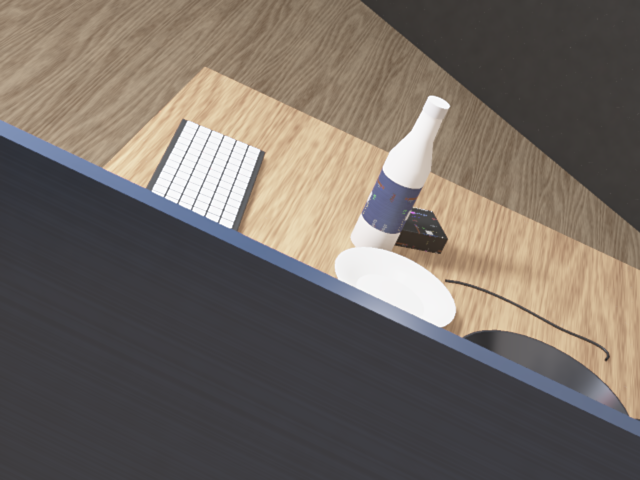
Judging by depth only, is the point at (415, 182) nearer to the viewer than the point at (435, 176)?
yes
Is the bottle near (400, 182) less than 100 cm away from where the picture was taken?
no
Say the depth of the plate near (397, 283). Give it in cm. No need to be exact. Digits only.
166
